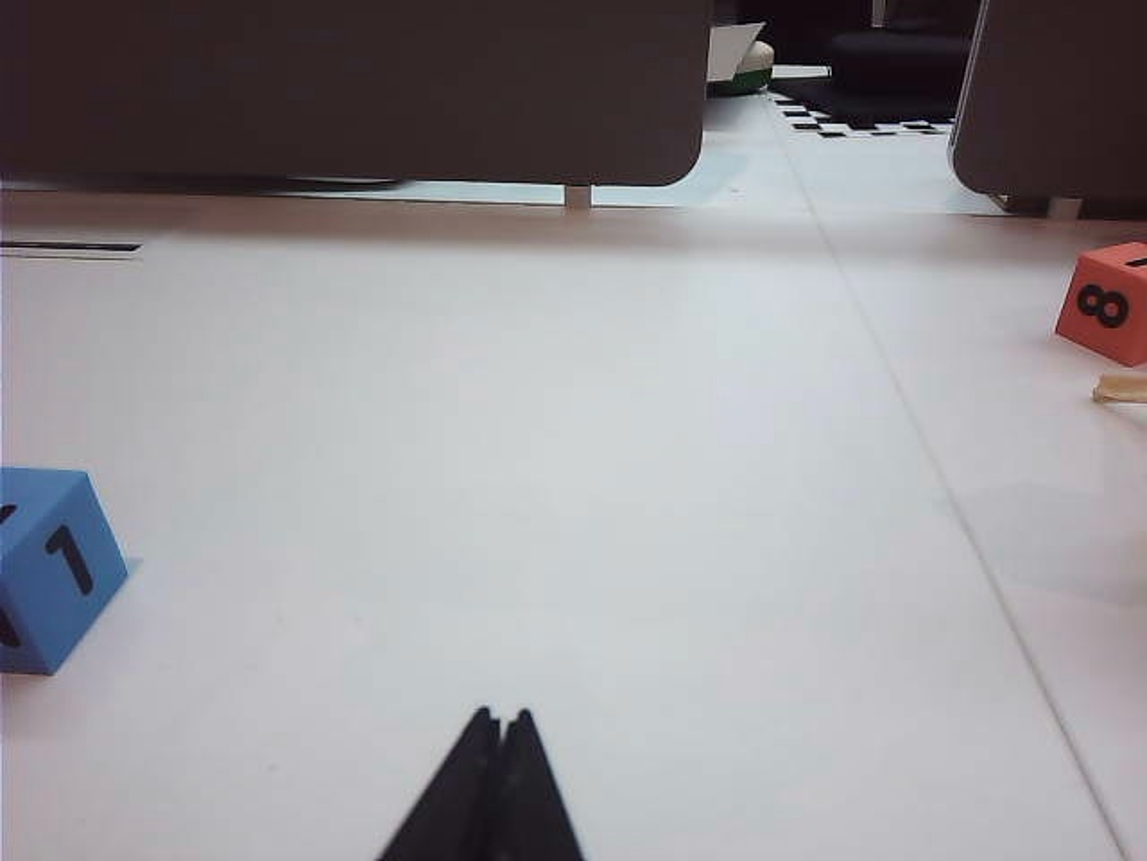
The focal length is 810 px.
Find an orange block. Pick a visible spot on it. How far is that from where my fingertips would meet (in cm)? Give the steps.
Where the fingertips would meet: at (507, 745), depth: about 9.6 cm
Orange block: at (1103, 302), depth: about 47.2 cm
Ahead = object depth - fingertip depth = 47.2 - 9.6 = 37.6 cm
Right of the fingertips: about 30.8 cm
Down from the fingertips: about -11.0 cm
Total distance = sqrt(ahead^2 + right^2 + down^2) = sqrt(37.6^2 + 30.8^2 + (-11.0)^2) = 49.8 cm
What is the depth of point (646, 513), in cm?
35.1
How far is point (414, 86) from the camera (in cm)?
64.5
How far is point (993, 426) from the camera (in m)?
0.411
